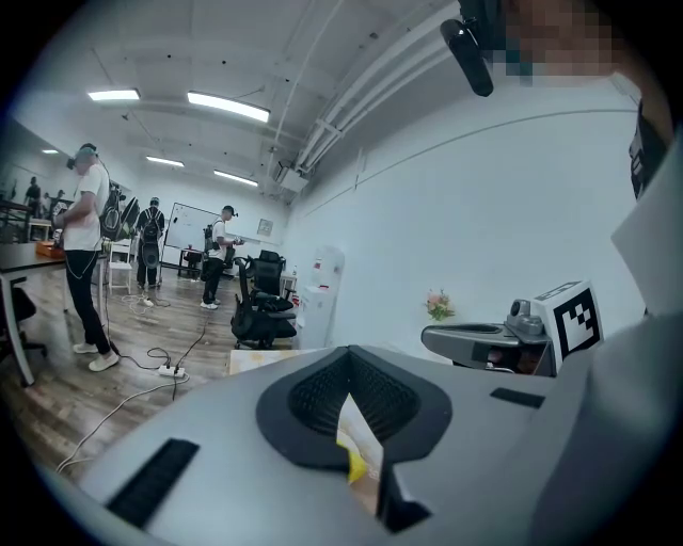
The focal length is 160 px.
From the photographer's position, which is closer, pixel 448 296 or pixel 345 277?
pixel 448 296

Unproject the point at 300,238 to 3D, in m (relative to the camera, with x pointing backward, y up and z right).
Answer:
(-2.400, 0.400, -0.632)

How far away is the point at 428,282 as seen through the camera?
76.7 cm

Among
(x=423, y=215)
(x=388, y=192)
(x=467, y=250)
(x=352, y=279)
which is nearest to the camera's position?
(x=467, y=250)

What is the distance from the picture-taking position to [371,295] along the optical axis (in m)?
1.069

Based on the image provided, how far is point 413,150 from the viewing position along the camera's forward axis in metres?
0.943

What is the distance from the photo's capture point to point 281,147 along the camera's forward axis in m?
1.782

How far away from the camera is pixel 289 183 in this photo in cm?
229.7

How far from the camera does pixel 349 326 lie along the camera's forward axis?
119.9 cm

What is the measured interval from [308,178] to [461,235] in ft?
7.189

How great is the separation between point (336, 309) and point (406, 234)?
85.1 cm

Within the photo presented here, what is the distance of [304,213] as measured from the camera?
245.2 cm

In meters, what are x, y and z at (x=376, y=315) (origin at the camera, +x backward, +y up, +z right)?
(-1.008, -0.332, 0.225)

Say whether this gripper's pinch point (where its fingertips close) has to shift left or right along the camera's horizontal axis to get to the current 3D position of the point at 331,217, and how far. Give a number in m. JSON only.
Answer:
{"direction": "left", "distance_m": 0.122}

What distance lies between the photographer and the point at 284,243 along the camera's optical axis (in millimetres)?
3100

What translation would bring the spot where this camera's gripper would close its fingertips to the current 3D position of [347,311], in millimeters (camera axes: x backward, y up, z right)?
(-1141, -327, 37)

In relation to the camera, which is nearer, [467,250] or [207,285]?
[467,250]

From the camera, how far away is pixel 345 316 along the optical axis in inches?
49.64

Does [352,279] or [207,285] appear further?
[207,285]

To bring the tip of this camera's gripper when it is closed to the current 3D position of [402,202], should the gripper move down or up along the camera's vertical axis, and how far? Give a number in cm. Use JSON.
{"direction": "up", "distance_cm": 46.2}

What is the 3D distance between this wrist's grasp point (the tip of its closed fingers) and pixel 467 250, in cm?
78.0

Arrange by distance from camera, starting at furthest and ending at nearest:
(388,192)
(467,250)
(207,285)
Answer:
(207,285) > (388,192) > (467,250)

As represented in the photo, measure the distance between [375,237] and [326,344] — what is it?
1066 mm

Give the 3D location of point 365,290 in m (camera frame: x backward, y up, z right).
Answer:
(-1.130, -0.187, 0.170)

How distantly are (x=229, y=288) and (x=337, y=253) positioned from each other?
2208 millimetres

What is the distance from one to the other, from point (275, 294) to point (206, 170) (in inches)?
100.29

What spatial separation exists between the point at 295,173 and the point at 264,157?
0.670 metres
